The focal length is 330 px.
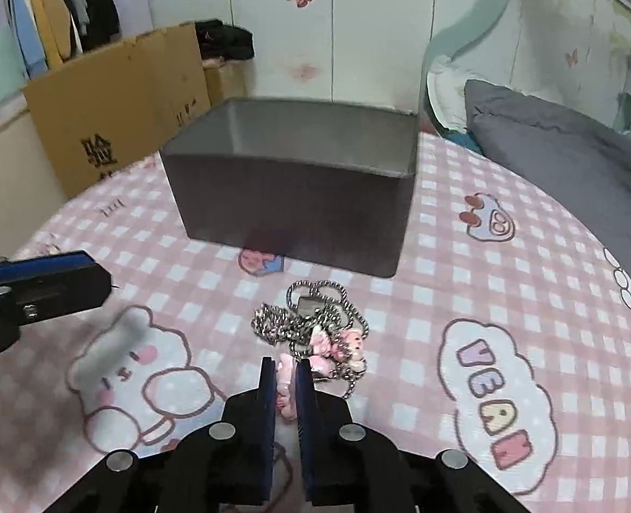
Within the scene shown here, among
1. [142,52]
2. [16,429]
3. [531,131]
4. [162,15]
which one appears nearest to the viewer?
[16,429]

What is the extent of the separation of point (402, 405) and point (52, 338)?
20.2 centimetres

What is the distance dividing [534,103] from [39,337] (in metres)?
1.398

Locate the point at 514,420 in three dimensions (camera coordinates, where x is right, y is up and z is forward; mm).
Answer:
(97, -74, 122)

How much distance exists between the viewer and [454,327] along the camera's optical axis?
161 millimetres

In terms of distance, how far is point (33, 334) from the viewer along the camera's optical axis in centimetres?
15.1

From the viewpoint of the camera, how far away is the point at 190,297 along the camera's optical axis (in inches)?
6.93

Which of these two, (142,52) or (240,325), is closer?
(240,325)

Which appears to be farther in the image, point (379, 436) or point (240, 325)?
point (240, 325)

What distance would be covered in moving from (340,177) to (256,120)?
0.095 m

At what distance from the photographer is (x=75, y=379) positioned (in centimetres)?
13.4

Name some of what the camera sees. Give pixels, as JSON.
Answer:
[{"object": "pink charm", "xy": [284, 384]}]

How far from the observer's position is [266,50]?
1150mm

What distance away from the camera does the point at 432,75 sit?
1121 millimetres

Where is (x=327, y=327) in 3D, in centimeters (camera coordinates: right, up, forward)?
(0.6, -3.5, 16.2)

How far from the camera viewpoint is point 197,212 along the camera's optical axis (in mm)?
192

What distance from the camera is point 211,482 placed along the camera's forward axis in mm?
57

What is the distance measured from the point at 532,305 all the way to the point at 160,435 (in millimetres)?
215
